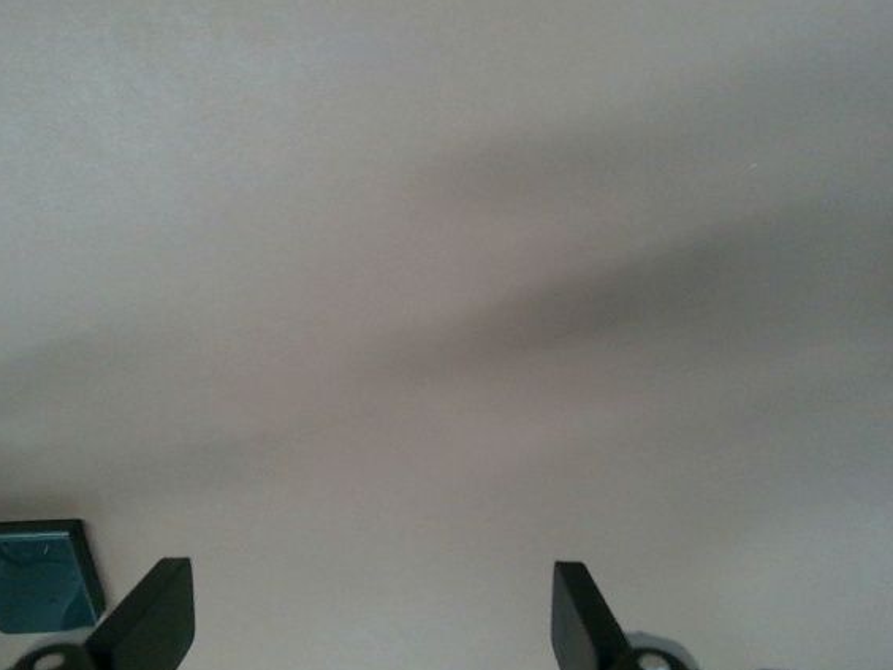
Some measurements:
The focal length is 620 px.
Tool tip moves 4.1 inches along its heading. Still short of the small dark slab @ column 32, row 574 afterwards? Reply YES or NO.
YES
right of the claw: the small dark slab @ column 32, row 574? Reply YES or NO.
NO
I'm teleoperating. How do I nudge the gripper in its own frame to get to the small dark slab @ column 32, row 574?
left: 9.6 inches; down: 4.5 inches; forward: 9.1 inches
